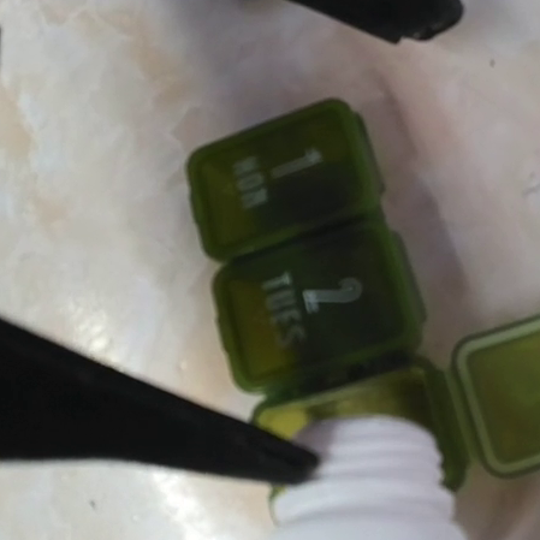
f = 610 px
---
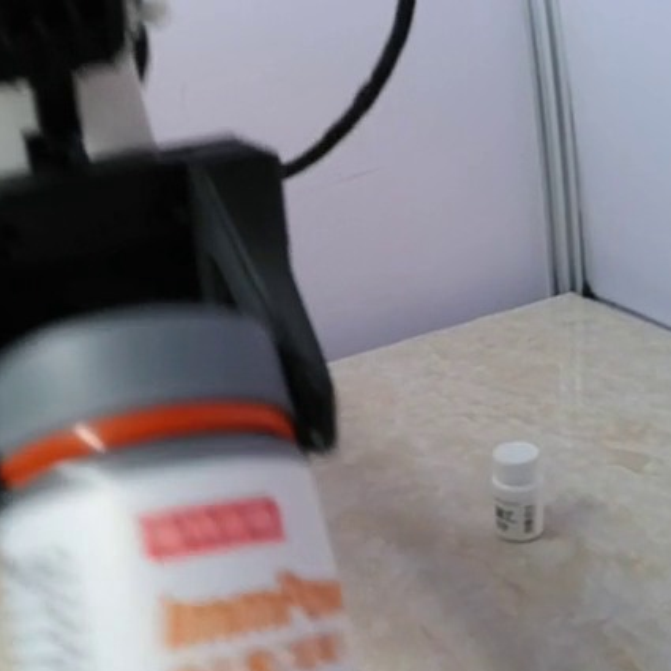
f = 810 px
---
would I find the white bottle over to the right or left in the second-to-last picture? Right.
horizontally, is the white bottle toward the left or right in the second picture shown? Right.
